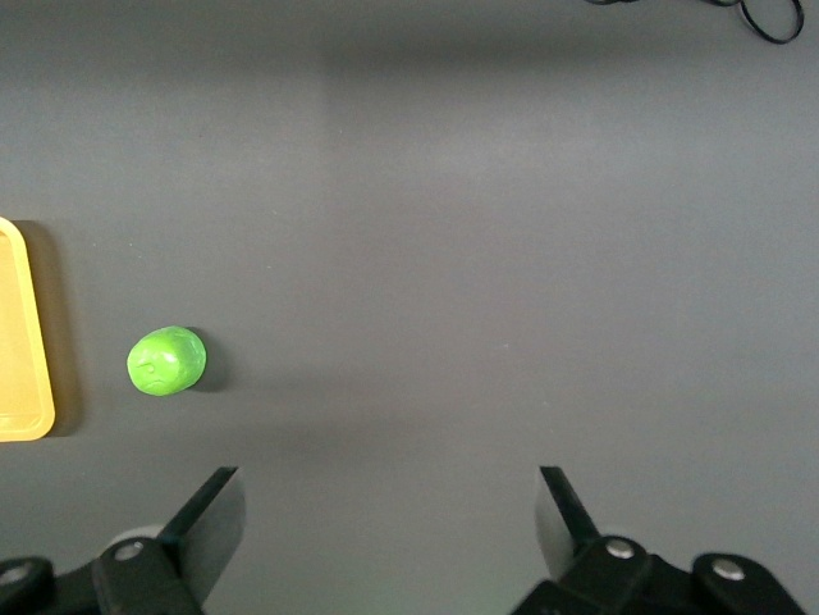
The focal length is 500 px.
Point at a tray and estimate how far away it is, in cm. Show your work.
Location: (33, 399)
Edges: (28, 255), (28, 440)
Apparent span = 440 − 255 = 185 px
Actual span ≈ 22.4 cm
Depth = focal length × actual span / apparent span = 500 × 22.4 / 185 = 60.5 cm
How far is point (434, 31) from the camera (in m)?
0.53
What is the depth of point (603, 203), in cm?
56.0
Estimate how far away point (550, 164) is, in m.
0.55
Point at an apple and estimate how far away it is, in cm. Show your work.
Location: (168, 361)
Edges: (154, 330), (179, 391)
Apparent span = √((179 − 154)² + (391 − 330)²) = 66 px
Actual span ≈ 7.3 cm
Depth = focal length × actual span / apparent span = 500 × 7.3 / 66 = 55.3 cm
